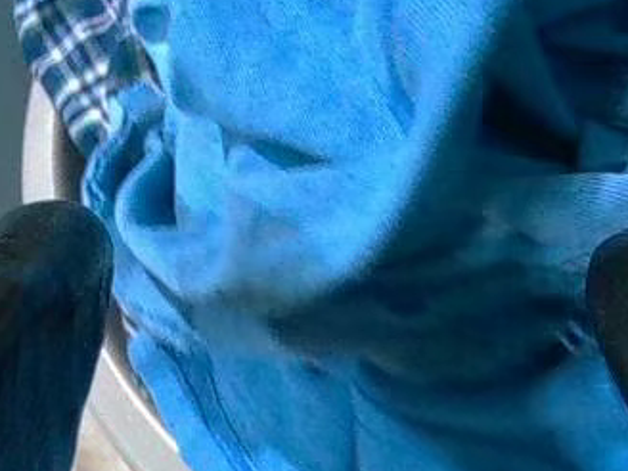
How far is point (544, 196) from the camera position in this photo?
11.4 centimetres

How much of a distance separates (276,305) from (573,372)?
0.046m

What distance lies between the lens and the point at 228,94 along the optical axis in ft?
0.406

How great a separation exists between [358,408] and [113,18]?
0.162 meters

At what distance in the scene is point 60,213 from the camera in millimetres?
97

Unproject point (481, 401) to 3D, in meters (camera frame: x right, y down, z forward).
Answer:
(0.027, 0.026, 0.124)

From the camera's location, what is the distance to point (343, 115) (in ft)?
0.357

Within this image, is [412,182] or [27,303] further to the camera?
[412,182]

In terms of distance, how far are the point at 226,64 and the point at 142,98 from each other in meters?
0.084

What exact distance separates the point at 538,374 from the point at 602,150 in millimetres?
36

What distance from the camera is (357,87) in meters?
0.108

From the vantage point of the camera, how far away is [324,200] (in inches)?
4.34

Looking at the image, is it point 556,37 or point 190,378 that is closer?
point 556,37

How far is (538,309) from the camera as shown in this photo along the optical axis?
0.119m

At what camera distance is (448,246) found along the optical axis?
117 millimetres

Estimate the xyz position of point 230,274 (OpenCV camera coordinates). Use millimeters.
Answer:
(-14, 6, 128)

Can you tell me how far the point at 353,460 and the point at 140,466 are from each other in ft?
0.237

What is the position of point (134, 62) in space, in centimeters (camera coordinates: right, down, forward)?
(-5.2, -5.0, 22.1)

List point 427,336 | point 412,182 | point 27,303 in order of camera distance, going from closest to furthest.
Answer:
point 27,303 < point 412,182 < point 427,336

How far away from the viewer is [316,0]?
115 millimetres

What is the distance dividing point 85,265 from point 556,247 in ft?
0.220

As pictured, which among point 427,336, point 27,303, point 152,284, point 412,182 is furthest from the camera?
point 152,284

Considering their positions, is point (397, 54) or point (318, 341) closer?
point (397, 54)
